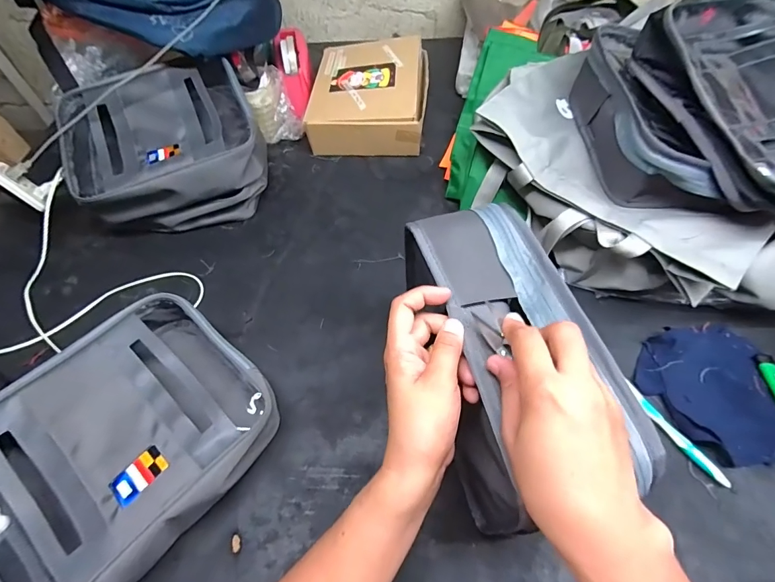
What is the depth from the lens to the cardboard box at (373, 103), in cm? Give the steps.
Edge pixels: (309, 96), (427, 95)
Actual span across the view ≈ 23.0 cm
Span in the image = √((427 - 309)² + (96 - 95)²) = 118 px
Focal length ≈ 390 px
Distance = focal length × actual span / span in the image = 390 × 23.0 / 118 = 76.0 cm
